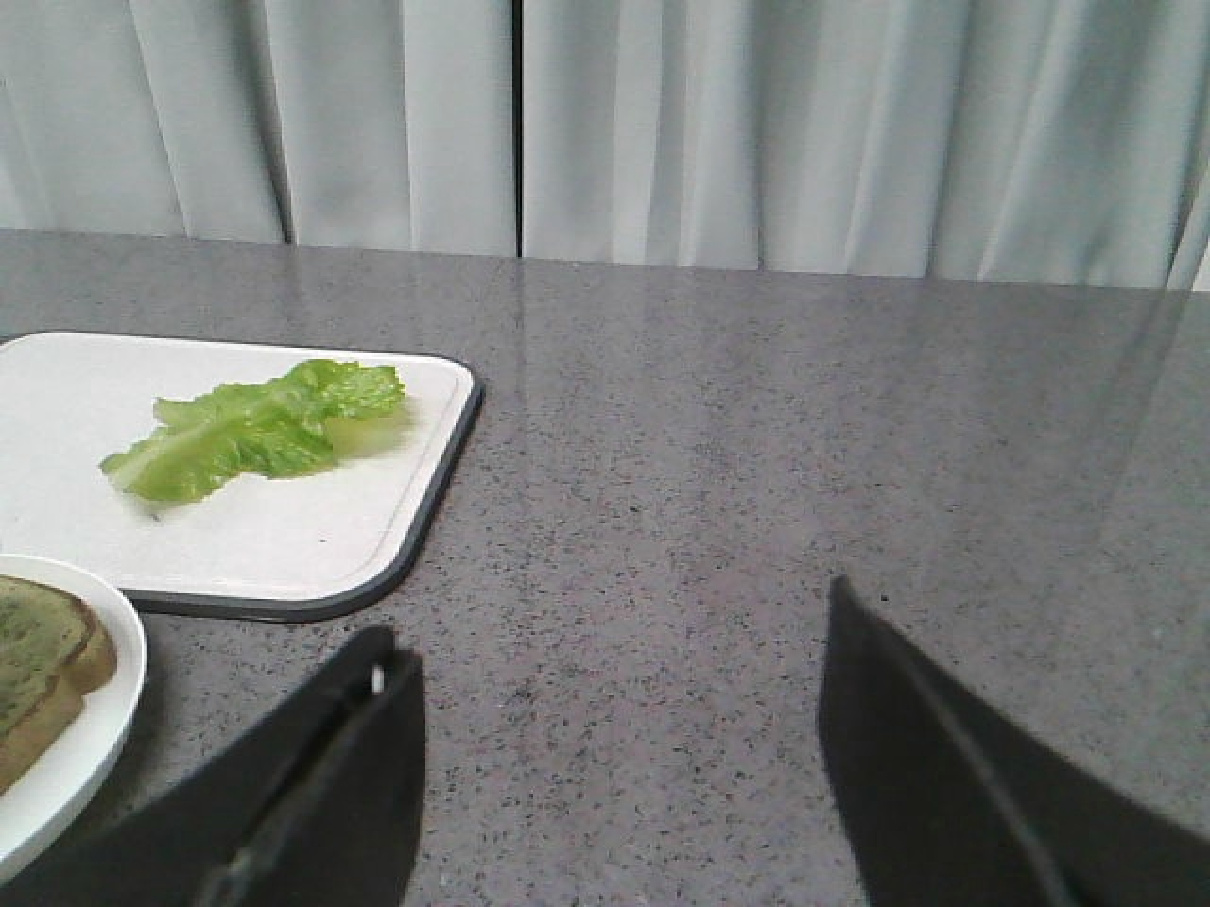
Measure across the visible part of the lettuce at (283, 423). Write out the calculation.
Real size ≈ 15.1 cm
Opposite edges: (103, 470), (403, 392)
Apparent size = √((403 - 103)² + (470 - 392)²) = 310 px
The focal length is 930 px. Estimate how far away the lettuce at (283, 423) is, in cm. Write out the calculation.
Depth = focal length × real size / apparent size = 930 × 15.1 / 310 = 45.3 cm
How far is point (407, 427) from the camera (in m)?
0.527
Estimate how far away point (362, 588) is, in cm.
40.3
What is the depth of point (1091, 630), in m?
0.406
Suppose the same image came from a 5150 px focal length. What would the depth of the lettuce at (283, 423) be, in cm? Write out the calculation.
Depth = focal length × real size / apparent size = 5150 × 15.1 / 310 = 250.9 cm
